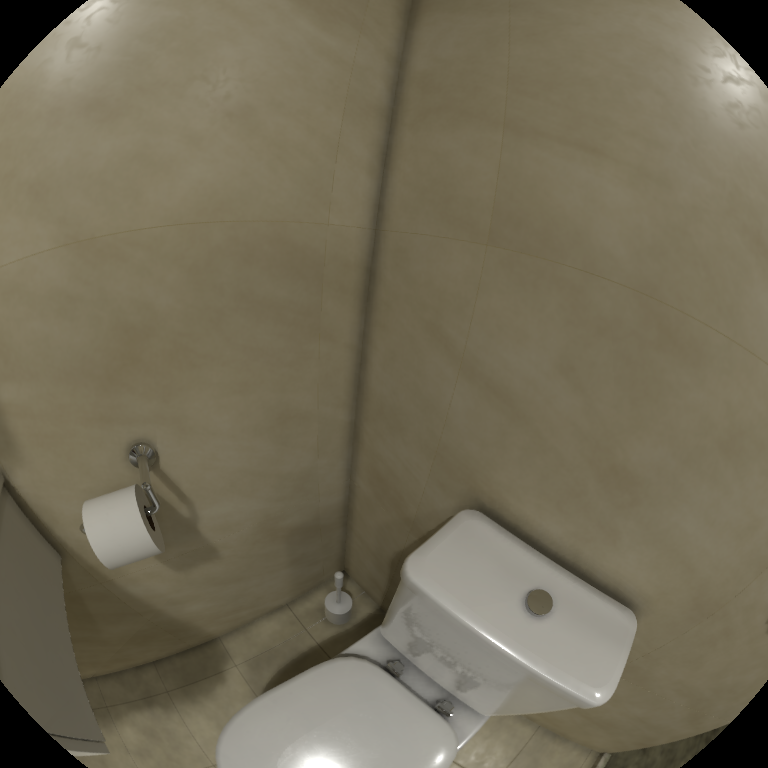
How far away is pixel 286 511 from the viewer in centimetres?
62.5

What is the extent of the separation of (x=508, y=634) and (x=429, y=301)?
47.8 centimetres

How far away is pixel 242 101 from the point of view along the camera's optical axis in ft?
0.714

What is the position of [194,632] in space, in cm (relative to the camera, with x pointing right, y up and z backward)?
(-60.4, -79.2, -54.7)

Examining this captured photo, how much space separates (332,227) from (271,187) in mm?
122

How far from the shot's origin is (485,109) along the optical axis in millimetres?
257

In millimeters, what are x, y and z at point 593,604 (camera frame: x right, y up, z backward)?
(302, -318, -257)

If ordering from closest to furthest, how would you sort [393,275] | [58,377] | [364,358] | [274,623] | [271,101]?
[58,377]
[271,101]
[393,275]
[364,358]
[274,623]

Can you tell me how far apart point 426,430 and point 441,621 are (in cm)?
31.4

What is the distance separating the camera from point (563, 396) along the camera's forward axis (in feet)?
1.025

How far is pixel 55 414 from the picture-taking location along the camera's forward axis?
20.9 centimetres

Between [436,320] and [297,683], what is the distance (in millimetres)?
739

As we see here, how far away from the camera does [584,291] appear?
0.863 feet

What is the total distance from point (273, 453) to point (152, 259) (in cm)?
40.2

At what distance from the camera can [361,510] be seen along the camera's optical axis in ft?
2.471

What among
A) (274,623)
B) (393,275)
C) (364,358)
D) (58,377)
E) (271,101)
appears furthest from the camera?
(274,623)

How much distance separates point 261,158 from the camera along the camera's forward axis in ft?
0.931

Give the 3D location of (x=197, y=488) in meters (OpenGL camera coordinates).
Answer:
(-0.336, -0.188, -0.429)

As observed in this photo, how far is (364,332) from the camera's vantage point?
559mm

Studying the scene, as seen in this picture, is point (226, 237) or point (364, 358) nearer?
point (226, 237)

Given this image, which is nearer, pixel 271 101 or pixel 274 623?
pixel 271 101

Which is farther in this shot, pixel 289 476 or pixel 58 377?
pixel 289 476

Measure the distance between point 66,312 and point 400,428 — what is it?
22.47 inches
